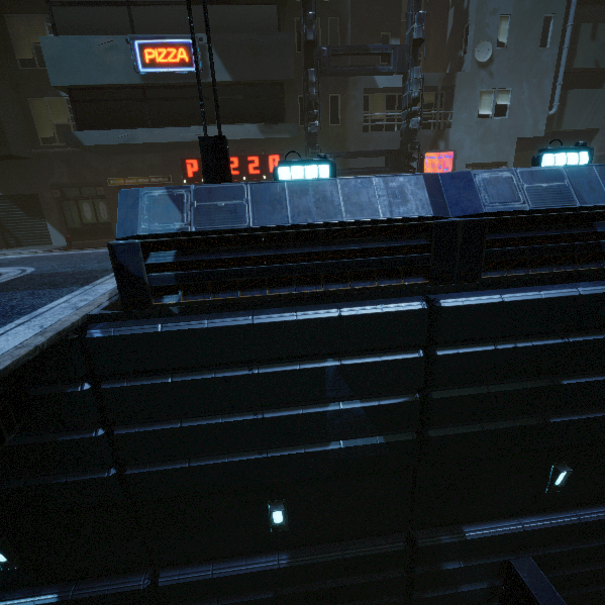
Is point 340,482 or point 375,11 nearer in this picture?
point 340,482

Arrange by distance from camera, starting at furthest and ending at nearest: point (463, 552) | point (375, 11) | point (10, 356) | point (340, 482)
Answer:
point (375, 11) → point (463, 552) → point (340, 482) → point (10, 356)

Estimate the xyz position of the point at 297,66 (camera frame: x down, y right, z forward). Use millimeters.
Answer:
(-10984, -249, 15249)

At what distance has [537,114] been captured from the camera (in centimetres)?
1719

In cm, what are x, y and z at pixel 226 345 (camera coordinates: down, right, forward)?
(75, -130, 548)

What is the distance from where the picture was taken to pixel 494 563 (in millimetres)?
8094

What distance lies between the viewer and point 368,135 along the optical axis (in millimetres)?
16504

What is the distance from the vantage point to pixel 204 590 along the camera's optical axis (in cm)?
720

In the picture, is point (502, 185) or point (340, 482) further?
point (340, 482)

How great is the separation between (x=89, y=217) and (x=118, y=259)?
14.1 metres

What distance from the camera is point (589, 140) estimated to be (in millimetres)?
19909

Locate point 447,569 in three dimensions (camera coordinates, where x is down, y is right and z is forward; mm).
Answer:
(6628, 3604, 7958)

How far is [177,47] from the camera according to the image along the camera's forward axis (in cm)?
1194

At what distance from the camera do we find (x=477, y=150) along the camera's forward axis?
17382 mm

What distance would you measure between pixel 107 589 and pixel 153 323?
21.0ft

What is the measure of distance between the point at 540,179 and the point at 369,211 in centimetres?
344

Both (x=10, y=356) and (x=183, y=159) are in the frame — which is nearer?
(x=10, y=356)

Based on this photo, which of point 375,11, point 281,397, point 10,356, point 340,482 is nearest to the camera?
point 10,356

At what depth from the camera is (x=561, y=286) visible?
6.23m

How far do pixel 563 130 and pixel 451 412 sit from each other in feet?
71.2

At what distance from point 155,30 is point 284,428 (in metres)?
14.7

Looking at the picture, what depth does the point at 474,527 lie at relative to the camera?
7881 mm

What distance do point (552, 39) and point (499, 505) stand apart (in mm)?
21025
